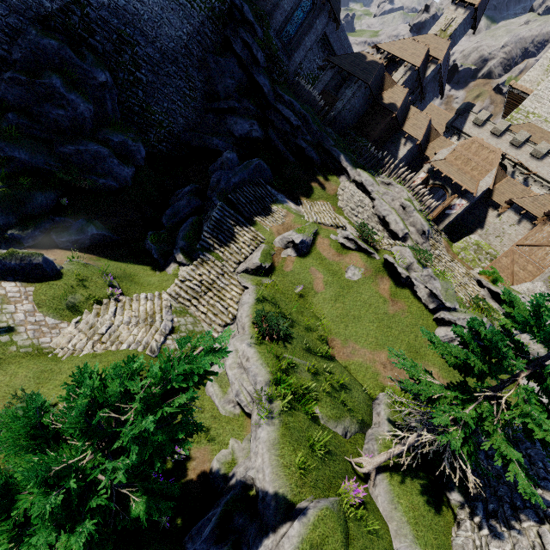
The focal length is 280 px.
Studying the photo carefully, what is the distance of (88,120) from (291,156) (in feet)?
53.3

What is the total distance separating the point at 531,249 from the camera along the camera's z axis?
2333 centimetres

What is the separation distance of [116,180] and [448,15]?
46.9 m

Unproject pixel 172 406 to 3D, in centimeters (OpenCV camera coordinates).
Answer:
(-145, 186, 388)

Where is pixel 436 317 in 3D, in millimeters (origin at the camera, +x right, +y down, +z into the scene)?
(10272, 2697, 17438)

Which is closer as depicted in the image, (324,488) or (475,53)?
(324,488)

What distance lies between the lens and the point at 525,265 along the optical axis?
23.5 metres

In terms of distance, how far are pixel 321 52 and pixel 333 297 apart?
4147 centimetres

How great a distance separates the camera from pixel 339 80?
102 ft

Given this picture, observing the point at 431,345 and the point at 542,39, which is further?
the point at 542,39

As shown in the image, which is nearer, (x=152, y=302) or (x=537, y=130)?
(x=152, y=302)

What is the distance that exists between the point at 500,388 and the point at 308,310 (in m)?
9.92

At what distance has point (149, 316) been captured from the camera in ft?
42.1

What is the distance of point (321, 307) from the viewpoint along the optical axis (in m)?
17.2

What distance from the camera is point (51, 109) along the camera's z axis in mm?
15594

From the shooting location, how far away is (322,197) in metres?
26.7

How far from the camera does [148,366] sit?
10398 millimetres

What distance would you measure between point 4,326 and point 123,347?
4.17 metres

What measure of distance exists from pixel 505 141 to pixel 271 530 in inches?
2054

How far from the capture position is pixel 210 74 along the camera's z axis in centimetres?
2216

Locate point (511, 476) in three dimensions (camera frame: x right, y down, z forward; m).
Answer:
(5.38, 4.58, 6.25)

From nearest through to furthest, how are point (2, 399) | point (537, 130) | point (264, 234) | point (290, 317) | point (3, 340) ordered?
1. point (2, 399)
2. point (3, 340)
3. point (290, 317)
4. point (264, 234)
5. point (537, 130)

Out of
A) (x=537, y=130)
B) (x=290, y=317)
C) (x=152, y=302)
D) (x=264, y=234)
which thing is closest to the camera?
(x=152, y=302)
